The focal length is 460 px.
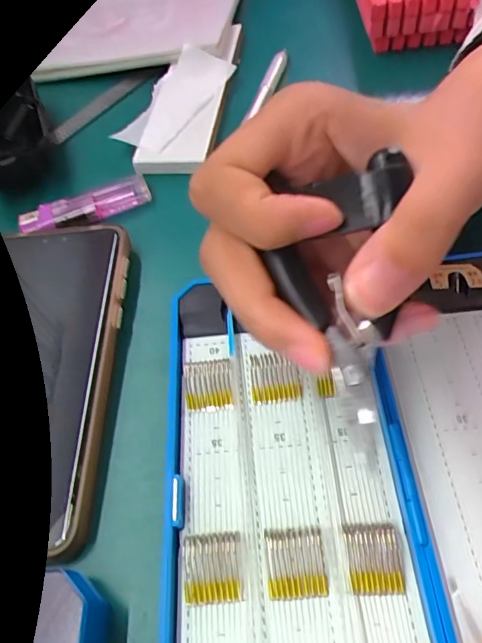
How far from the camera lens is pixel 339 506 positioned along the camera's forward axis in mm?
169

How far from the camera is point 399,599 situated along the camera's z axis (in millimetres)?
152

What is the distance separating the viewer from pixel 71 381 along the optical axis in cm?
94.2

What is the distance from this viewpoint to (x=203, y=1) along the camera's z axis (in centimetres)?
65.2

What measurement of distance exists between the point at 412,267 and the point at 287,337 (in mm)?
40

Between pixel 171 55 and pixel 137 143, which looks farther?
pixel 171 55

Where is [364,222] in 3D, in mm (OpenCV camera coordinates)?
(38, -31, 143)

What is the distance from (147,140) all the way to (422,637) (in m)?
0.304

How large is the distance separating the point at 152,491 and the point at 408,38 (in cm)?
34.9

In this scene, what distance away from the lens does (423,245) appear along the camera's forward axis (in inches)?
4.89

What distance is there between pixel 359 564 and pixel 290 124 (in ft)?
0.479

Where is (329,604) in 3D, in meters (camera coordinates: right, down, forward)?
(0.029, 0.094, 0.153)

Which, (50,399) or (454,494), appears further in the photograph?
(50,399)

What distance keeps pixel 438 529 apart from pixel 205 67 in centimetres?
33.8

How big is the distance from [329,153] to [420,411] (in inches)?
4.16

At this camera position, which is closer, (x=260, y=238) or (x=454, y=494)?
(x=260, y=238)

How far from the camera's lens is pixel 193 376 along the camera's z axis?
0.663ft

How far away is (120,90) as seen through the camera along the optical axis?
38.3 centimetres

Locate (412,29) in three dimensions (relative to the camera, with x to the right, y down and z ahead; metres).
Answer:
(0.122, -0.208, 0.329)

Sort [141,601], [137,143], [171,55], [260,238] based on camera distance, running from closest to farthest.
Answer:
[260,238] → [141,601] → [137,143] → [171,55]

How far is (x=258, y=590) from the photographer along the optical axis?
0.158 meters

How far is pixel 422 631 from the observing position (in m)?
0.146

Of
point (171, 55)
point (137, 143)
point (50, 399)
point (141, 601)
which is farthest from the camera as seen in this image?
point (50, 399)
